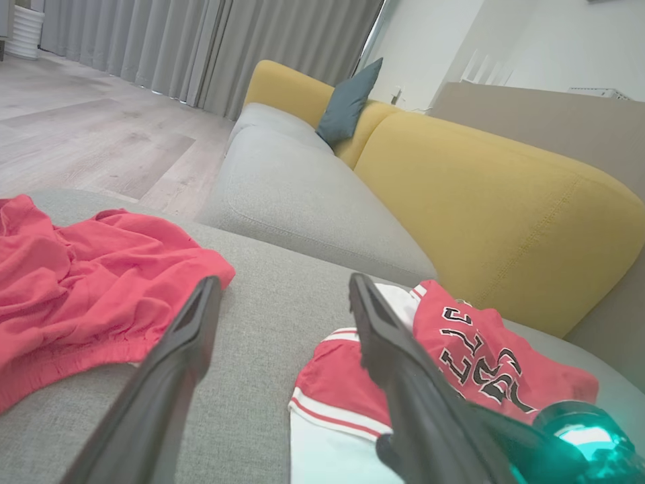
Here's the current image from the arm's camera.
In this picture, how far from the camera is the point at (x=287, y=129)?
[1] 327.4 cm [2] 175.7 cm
2
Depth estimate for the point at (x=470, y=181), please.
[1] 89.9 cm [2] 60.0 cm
1
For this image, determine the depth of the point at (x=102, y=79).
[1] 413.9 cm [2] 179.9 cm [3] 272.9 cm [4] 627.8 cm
3
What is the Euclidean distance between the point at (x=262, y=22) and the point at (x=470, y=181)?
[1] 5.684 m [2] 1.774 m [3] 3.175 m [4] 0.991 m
3
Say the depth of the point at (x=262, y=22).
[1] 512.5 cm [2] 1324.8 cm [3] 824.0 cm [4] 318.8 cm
4
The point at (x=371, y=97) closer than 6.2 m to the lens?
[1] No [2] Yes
2
